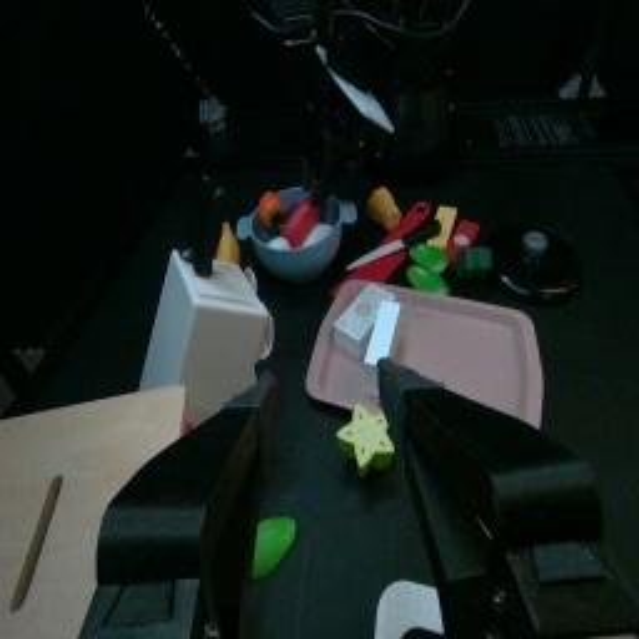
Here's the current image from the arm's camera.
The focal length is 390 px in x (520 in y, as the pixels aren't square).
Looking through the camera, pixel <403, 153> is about 26 inches away.
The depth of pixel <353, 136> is 18 inches.
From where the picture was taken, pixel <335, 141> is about 18 inches away.
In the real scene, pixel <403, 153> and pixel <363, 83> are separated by 9 inches, point to point.
